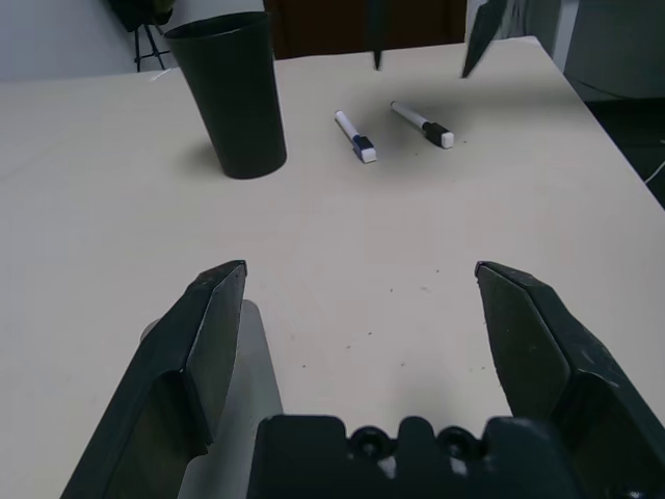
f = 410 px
Query: How far is pixel (242, 38) from pixel (26, 167)? (in centimeters) Just the number.
Result: 32.8
Query: Is the gap between the camera and pixel (485, 398) smaller than 10 centimetres? Yes or no?
Result: No
Query: When you look at this photo, can you tell me which of the two, pixel (126, 214) or pixel (26, 167), is positioned farther away from the camera that took it?
Result: pixel (26, 167)
Query: Pixel (242, 38) nearer to the lens than pixel (229, 177)? Yes or no?
Result: Yes
Query: What's the range from the camera to pixel (388, 123)? (in centimeters) Just the number.
Result: 40.5
Query: How far from pixel (229, 177) is pixel (388, 123)? (in centimeters) Just the number.
Result: 16.5
Query: Along the viewing direction, how far away is pixel (134, 234)? (in centimeters) Just the number.
Result: 31.0
